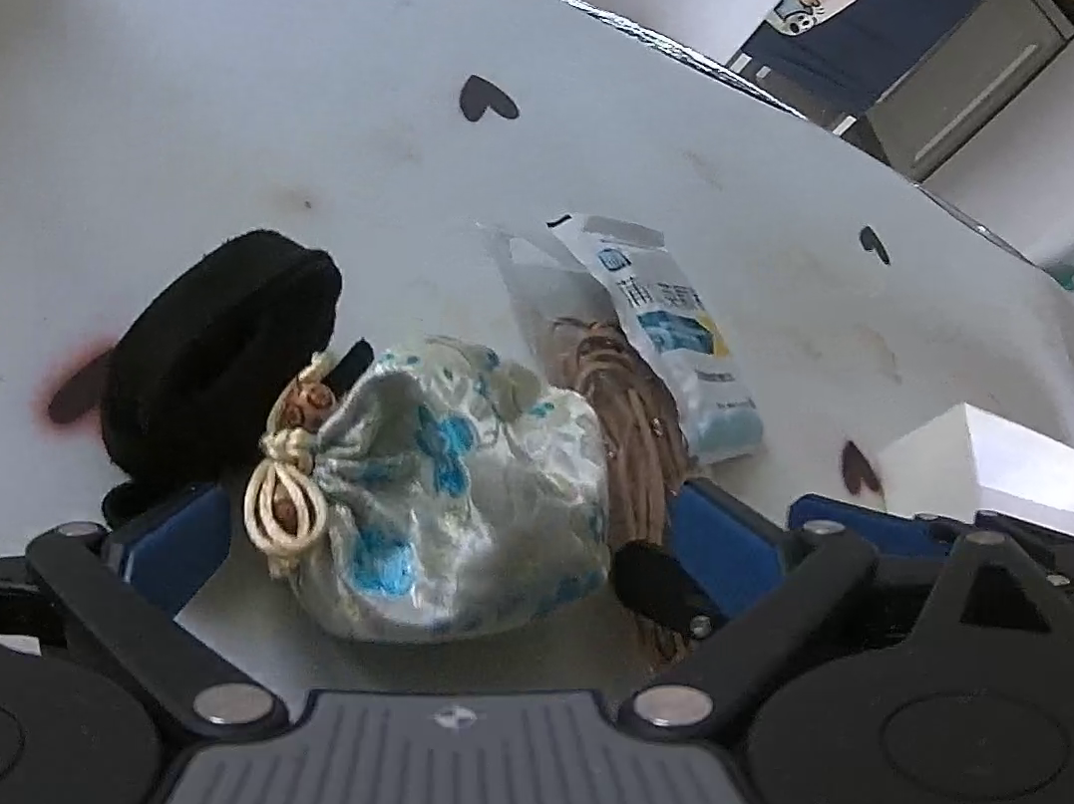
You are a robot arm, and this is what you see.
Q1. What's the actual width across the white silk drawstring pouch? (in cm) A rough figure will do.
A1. 8 centimetres

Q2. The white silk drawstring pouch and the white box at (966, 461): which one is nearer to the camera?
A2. The white silk drawstring pouch

